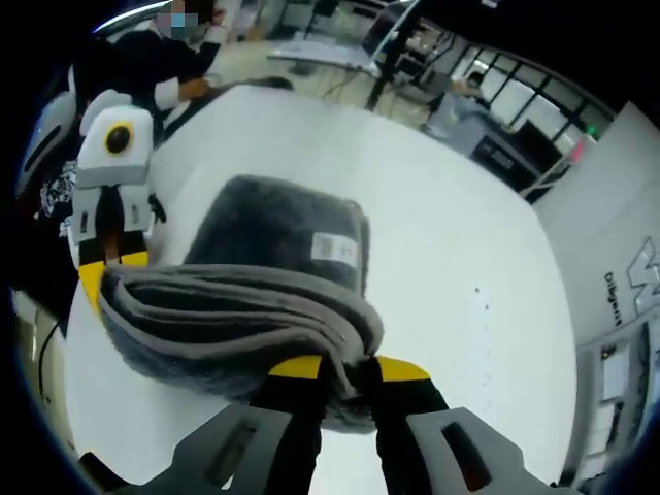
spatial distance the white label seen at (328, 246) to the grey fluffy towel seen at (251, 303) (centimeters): 12.5
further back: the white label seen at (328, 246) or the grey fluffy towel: white label
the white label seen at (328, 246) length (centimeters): 4.9
